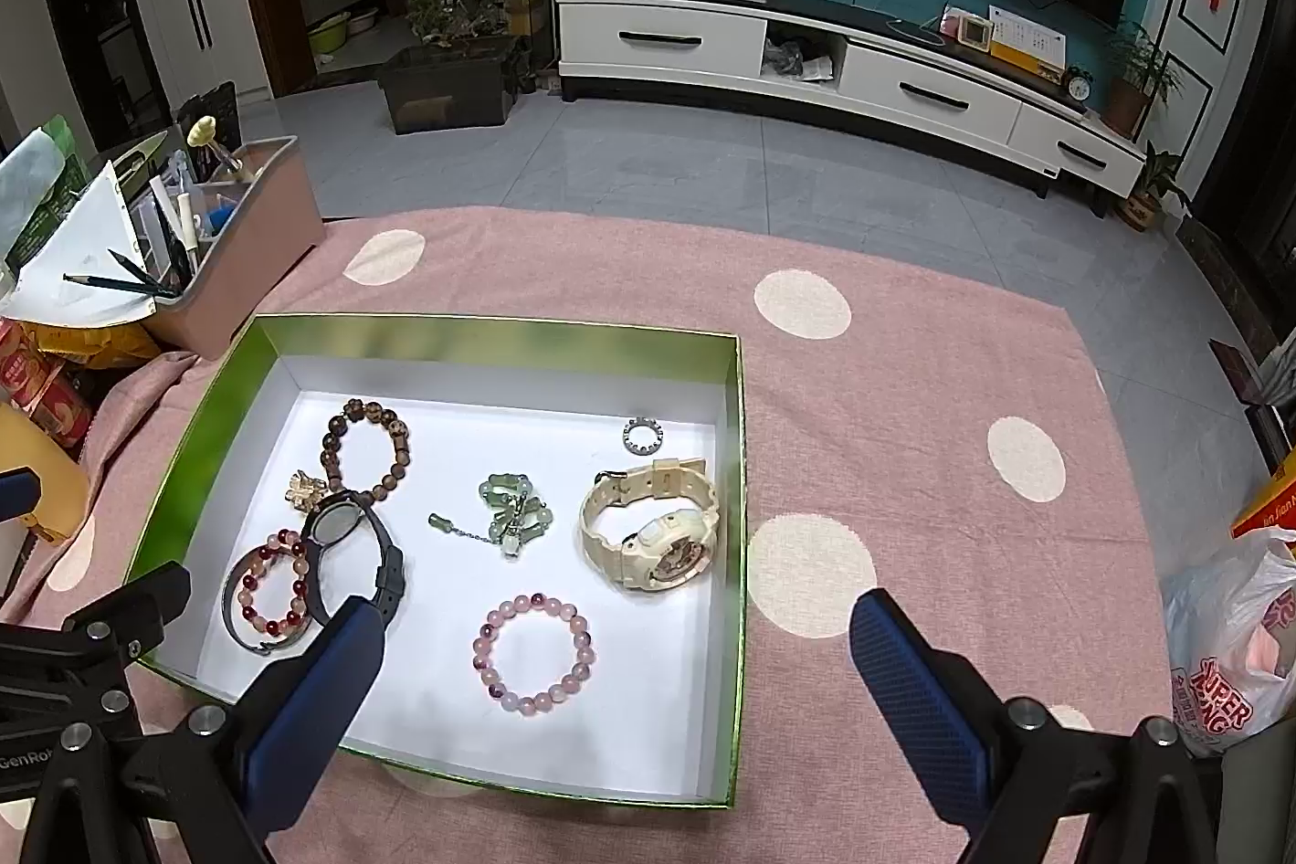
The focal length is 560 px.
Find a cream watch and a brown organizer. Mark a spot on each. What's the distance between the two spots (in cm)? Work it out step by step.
Cream watch: pixel (671, 546), depth ≈ 23.7 cm
Brown organizer: pixel (275, 225), depth ≈ 37.2 cm
Difference in the image plane ≈ 37.4 cm
Depth difference = 37.2 - 23.7 = 13.5 cm
Distance = sqrt(difference in the image plane^2 + depth difference^2) = sqrt(37.4^2 + 13.5^2) = 39.8 cm
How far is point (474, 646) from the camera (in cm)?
24.5
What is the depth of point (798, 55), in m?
1.33
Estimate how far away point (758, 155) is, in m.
1.36
